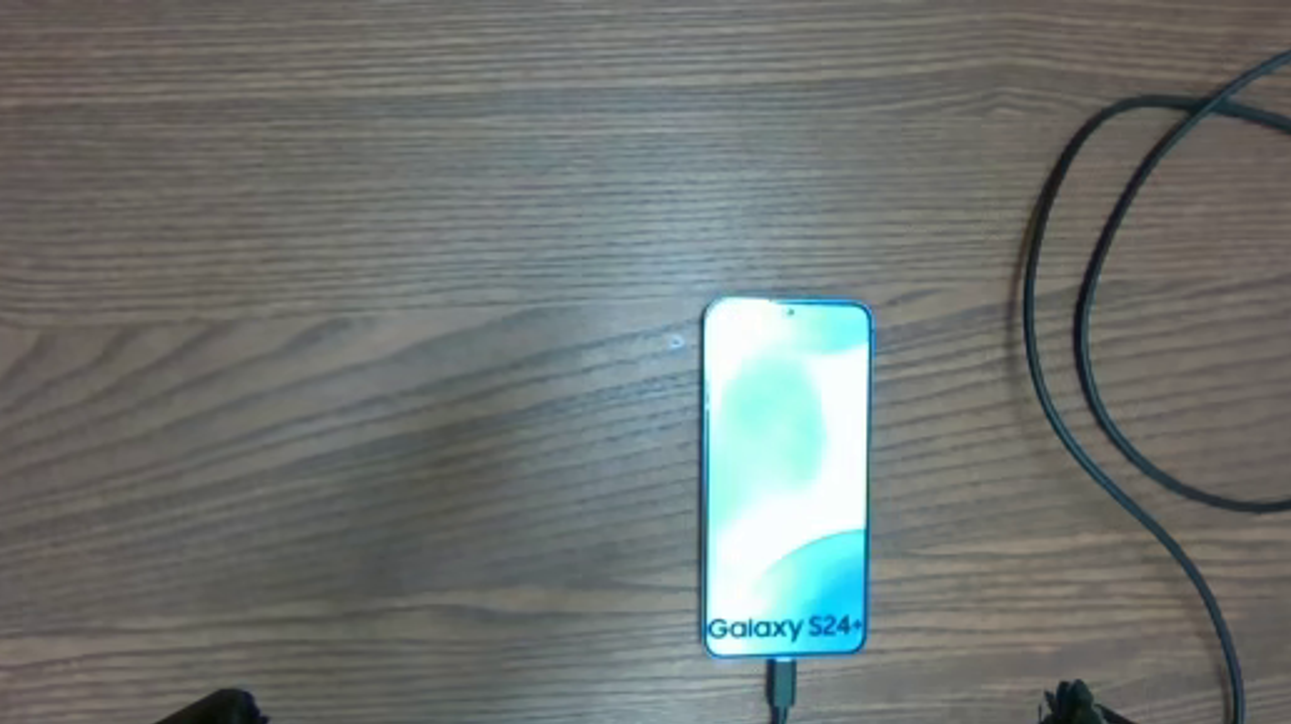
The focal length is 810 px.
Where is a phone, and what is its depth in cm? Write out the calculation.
Location: (787, 348)
Edge pixels: (787, 300), (787, 655)
Size in pixels = 655 - 300 = 355 px
True size ≈ 15.7 cm
Distance from the camera = focal length × true size / size in pixels = 810 × 15.7 / 355 = 35.8 cm
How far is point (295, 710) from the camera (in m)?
0.344
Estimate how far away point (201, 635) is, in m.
0.338
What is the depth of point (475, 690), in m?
0.354
